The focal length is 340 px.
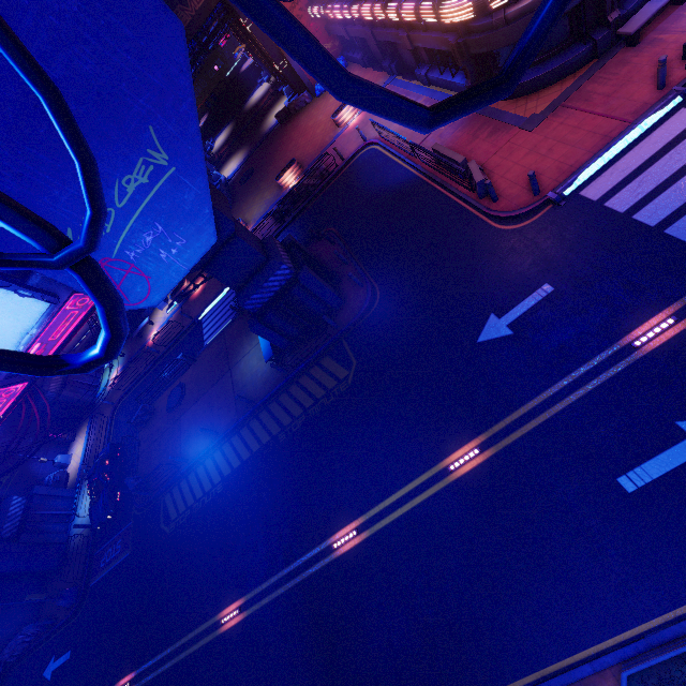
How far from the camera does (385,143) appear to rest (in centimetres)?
2105

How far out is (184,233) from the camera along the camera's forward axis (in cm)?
1012

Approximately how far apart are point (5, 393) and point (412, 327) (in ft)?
50.6

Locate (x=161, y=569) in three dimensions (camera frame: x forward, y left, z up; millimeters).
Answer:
(17344, 9187, -11463)

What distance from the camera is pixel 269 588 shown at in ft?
43.0

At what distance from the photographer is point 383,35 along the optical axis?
21.2 meters

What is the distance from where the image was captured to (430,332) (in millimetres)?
13547

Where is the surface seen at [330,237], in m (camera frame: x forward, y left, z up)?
(20.34, 0.73, 6.26)

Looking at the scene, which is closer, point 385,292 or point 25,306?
point 25,306

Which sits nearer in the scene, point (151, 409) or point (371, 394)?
point (371, 394)

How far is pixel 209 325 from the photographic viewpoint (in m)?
25.6

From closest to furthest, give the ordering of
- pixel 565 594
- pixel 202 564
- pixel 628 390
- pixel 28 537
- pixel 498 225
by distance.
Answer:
pixel 565 594 → pixel 628 390 → pixel 498 225 → pixel 202 564 → pixel 28 537

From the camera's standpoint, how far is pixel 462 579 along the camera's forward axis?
9.52 meters

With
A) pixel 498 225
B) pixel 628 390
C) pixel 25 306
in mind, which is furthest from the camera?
pixel 498 225

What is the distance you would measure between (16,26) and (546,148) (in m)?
16.1

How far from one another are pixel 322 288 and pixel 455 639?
515 inches

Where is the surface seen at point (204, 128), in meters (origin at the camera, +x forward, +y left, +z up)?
(57.19, 23.14, 35.83)

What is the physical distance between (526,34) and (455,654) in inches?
481

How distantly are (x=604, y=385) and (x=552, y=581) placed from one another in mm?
5202

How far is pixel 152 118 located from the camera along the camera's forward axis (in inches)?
321

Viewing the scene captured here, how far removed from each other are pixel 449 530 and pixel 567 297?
813 cm

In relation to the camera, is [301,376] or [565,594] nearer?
[565,594]

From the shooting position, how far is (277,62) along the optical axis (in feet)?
102
